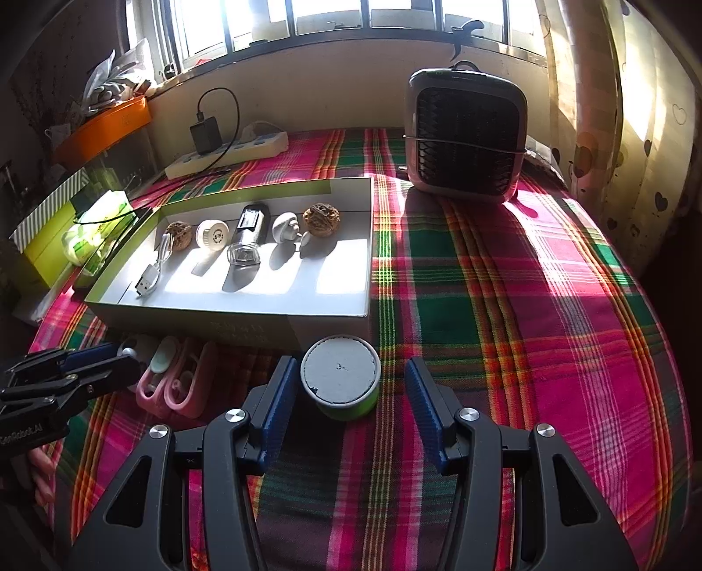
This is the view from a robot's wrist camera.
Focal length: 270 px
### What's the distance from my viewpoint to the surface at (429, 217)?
23.3 centimetres

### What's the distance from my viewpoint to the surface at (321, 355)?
11.5 centimetres

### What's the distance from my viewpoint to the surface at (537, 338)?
14.1 centimetres

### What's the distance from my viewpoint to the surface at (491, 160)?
19.8 centimetres

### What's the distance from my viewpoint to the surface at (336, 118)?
45.7 centimetres

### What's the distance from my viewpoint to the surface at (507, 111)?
16.1 centimetres

